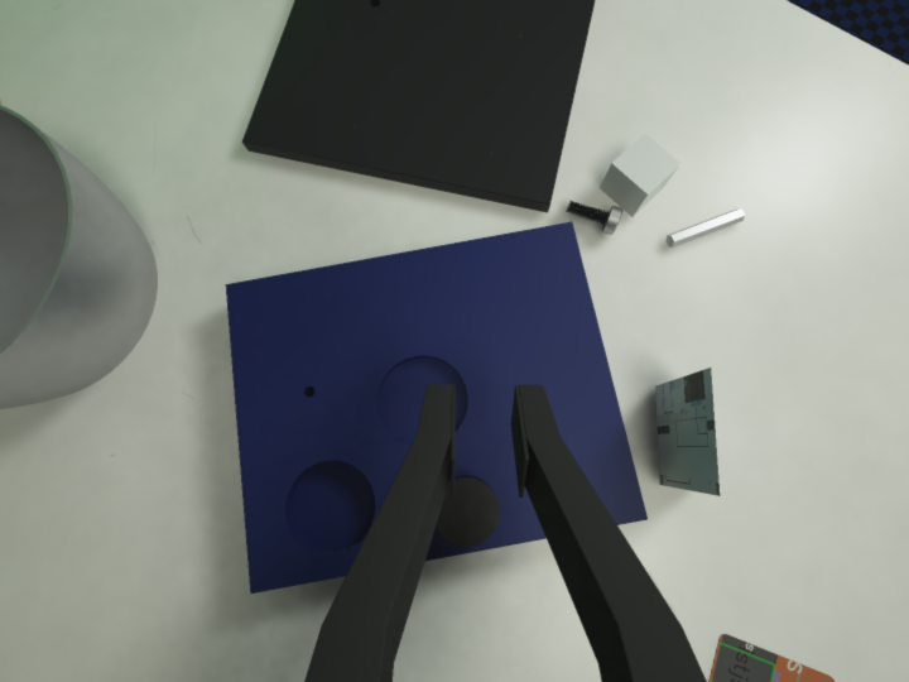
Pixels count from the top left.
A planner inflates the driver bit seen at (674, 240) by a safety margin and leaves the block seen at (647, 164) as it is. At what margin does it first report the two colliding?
2.1 centimeters.
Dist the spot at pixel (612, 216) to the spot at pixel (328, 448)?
19.1 centimeters.
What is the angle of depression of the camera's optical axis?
77 degrees.
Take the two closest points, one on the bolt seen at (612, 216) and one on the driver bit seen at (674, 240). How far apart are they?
2.8 centimeters.
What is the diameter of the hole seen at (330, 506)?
4.3 centimeters.
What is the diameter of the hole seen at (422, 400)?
4.4 centimeters.
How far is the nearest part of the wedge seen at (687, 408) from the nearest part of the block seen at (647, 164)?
9.7 centimeters.
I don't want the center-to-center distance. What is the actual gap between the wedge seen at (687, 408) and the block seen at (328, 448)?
1.7 centimeters.
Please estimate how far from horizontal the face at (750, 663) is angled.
0 degrees.
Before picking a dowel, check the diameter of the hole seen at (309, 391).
0.5 centimeters.
